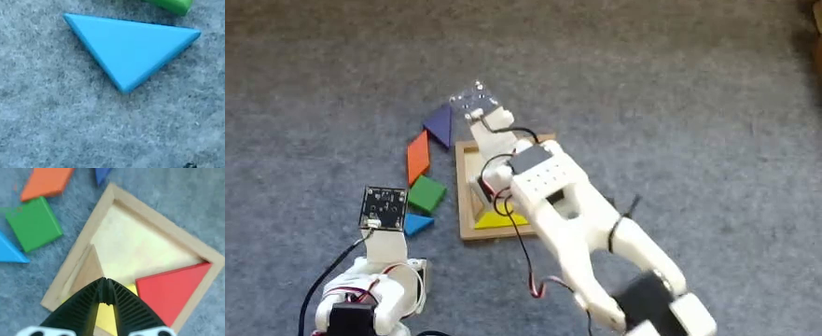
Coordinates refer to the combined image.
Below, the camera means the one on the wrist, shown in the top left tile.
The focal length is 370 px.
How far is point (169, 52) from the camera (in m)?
0.122
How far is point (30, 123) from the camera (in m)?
0.128
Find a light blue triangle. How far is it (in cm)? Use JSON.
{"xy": [131, 48], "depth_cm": 12.2}
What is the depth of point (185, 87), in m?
0.129
